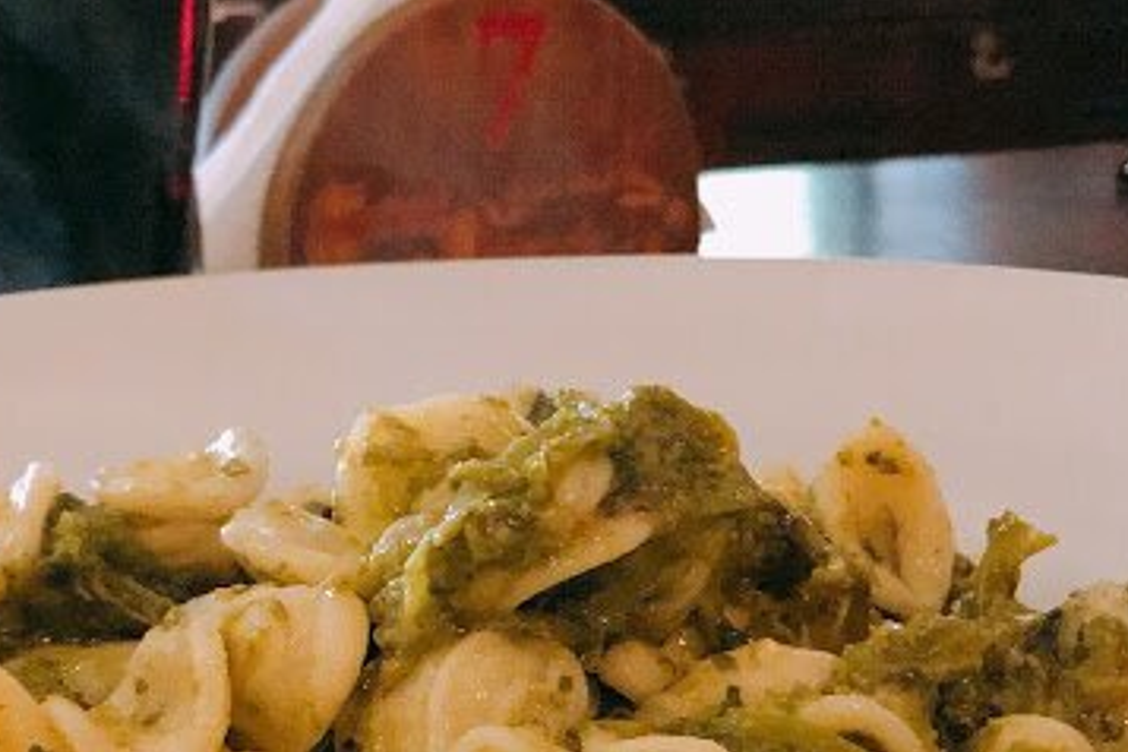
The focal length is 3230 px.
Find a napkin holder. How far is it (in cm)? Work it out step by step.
Location: (472, 131)
Edges: (206, 124), (693, 131)
Apparent size = √((693 − 206)² + (131 − 124)²) = 487 px
Physical size ≈ 13.6 cm
Distance = focal length × physical size ÷ apparent size = 3230 × 13.6 ÷ 487 = 90.2 cm
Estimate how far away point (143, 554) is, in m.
0.67
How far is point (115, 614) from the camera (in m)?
0.67
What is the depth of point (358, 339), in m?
0.75
